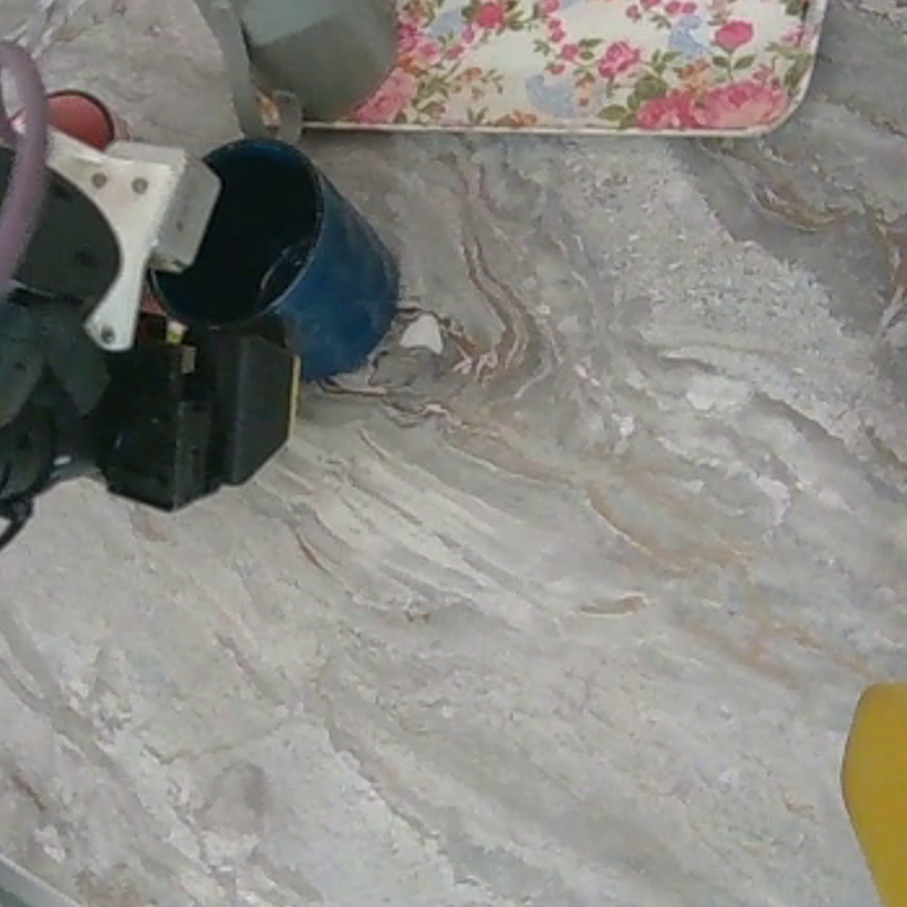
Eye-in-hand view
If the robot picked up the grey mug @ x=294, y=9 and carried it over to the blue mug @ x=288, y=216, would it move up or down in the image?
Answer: Down
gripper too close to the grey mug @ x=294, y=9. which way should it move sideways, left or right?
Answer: Right
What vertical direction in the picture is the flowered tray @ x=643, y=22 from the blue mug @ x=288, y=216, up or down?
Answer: Up
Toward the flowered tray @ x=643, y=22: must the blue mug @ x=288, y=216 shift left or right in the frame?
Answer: Right
